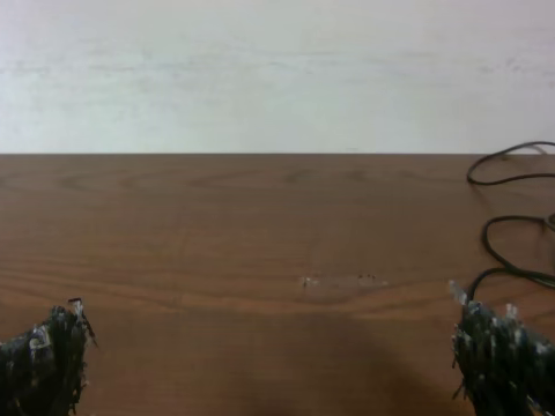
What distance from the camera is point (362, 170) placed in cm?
56.4

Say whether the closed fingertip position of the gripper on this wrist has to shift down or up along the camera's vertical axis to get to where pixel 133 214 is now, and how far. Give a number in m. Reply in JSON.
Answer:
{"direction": "up", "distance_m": 0.026}

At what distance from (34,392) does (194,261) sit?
0.307 m

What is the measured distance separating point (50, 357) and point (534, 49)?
66.3 cm

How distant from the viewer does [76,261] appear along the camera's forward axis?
1.255 ft

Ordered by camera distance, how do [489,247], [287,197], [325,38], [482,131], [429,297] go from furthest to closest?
[482,131], [325,38], [287,197], [489,247], [429,297]

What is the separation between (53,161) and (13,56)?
168 millimetres

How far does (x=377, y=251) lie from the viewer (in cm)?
39.8

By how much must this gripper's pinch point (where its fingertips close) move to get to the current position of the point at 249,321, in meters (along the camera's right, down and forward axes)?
(-0.020, 0.062, 0.221)

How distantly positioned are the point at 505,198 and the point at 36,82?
706 mm

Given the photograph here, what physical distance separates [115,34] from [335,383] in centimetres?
54.1

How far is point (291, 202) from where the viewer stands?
1.589 feet

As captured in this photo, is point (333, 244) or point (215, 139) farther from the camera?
point (215, 139)

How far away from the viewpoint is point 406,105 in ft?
1.897

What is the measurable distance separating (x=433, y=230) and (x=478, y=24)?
308mm

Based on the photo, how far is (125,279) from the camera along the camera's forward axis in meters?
0.360

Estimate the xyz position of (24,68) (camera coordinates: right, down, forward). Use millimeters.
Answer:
(-394, -217, 562)

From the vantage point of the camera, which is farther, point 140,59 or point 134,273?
point 140,59

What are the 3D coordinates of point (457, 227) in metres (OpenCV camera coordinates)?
(0.205, 0.022, 0.437)

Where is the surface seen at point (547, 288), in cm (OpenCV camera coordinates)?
(24.7, 7.4, 35.1)

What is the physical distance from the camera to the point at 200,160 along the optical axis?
603 mm

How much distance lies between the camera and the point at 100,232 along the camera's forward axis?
0.428 m

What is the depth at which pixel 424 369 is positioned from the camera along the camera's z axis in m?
0.278

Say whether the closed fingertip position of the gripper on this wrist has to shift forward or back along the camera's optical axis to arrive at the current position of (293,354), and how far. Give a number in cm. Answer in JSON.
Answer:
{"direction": "forward", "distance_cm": 19.4}

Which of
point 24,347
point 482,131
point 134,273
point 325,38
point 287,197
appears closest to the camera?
point 24,347

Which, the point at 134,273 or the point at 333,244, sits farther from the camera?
the point at 333,244

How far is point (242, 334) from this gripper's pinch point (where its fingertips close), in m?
0.222
